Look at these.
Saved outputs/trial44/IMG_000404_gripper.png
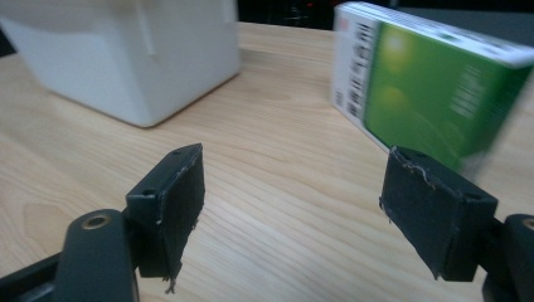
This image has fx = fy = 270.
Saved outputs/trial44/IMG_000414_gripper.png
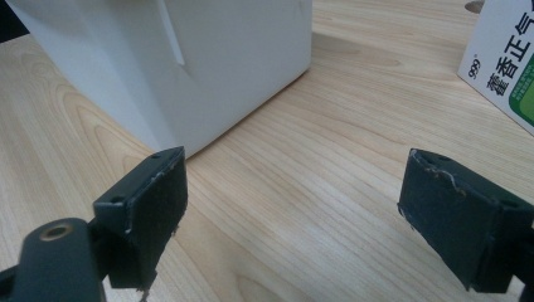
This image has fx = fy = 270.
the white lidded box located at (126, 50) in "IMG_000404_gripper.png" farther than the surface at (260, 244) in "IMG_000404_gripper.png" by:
5.4 cm
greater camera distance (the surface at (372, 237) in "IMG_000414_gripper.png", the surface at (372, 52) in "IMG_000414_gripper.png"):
the surface at (372, 52) in "IMG_000414_gripper.png"
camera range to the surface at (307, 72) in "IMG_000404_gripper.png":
34.6 cm
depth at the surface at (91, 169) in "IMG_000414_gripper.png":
19.6 cm
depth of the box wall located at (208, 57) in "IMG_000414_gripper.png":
16.0 cm
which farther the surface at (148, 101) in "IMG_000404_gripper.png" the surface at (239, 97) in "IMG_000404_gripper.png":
the surface at (239, 97) in "IMG_000404_gripper.png"
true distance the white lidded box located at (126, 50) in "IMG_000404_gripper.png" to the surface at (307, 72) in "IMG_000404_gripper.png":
21.0 cm
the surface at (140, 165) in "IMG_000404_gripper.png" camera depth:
22.4 cm
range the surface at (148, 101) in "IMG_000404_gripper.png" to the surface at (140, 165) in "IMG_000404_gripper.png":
6.1 cm
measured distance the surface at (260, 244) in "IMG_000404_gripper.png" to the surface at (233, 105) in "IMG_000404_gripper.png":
16.9 cm
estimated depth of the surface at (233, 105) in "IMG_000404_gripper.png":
29.1 cm
